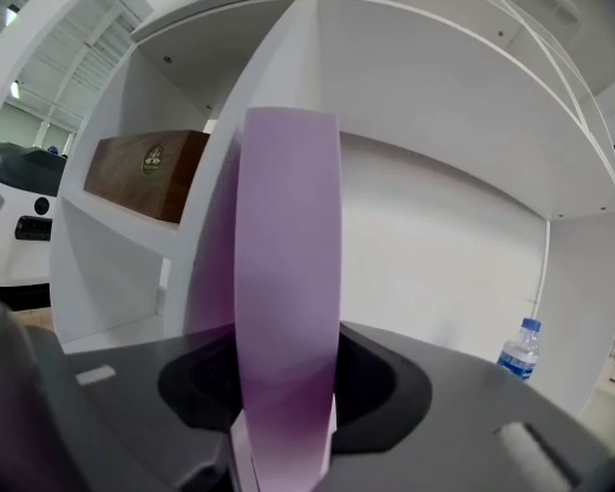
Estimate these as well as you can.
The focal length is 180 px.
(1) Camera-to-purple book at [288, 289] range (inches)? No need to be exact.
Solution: 3 inches.
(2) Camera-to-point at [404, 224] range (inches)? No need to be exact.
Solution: 13 inches.
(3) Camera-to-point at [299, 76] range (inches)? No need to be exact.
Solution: 5 inches.
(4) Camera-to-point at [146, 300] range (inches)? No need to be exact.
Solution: 11 inches.
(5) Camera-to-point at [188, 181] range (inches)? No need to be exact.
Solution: 5 inches.
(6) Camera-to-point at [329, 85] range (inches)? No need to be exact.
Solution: 8 inches.
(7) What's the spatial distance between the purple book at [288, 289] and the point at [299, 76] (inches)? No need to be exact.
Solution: 7 inches.
